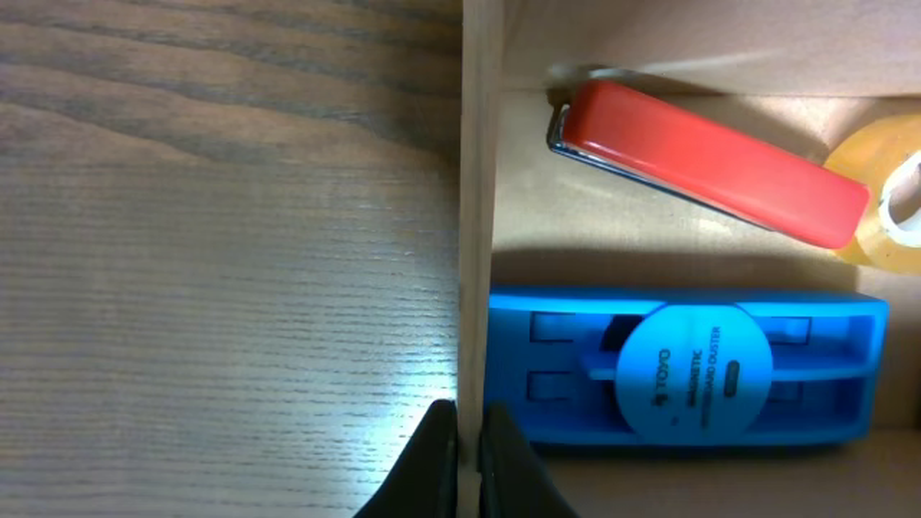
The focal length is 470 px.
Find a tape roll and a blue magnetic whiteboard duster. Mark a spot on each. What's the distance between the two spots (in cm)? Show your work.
Tape roll: at (878, 157), depth ≈ 15.1 cm
Blue magnetic whiteboard duster: at (625, 367), depth ≈ 14.4 cm
Offset in the image plane ≈ 10.9 cm
Depth offset = 15.1 − 14.4 = 0.7 cm
Distance = √(offset in the image plane² + depth offset²) = √(10.9² + 0.7²) = 10.9 cm
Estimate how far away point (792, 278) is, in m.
0.17
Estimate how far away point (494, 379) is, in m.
0.15
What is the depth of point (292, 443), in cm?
18.3
